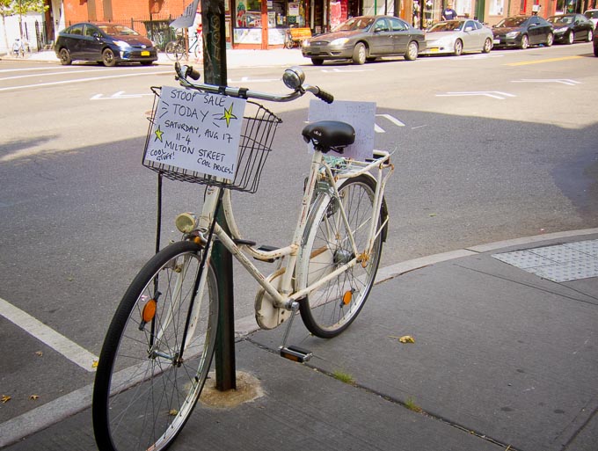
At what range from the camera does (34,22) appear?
34.0 m

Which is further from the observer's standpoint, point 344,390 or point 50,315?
point 50,315

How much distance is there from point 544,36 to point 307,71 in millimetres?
17380

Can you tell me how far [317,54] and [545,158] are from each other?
14.2m

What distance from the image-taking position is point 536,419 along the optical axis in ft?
10.3

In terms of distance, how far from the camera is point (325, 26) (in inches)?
1393

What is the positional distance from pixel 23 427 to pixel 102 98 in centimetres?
1205

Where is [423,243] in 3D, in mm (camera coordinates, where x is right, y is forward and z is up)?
(1094, 5879, -155)

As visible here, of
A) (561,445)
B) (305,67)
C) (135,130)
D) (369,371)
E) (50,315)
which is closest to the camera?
(561,445)

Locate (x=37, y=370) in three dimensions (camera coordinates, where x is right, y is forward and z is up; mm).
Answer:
(-1448, 3701, -803)

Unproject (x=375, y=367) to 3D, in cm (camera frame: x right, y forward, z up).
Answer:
(41, 364, -77)

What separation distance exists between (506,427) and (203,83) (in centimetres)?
208

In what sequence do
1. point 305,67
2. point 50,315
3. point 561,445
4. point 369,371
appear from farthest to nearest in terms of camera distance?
point 305,67
point 50,315
point 369,371
point 561,445

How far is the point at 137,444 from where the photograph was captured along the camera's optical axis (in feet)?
9.52

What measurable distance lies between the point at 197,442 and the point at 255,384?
0.53 meters

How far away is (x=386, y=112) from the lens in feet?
40.4

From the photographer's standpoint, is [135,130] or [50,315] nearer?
[50,315]

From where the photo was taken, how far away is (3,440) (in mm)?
3006

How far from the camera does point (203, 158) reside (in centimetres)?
279

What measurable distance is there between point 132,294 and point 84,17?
3377cm

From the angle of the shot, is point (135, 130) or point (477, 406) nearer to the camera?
point (477, 406)

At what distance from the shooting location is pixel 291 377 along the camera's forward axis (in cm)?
352

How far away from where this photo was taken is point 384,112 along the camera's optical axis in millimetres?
12305
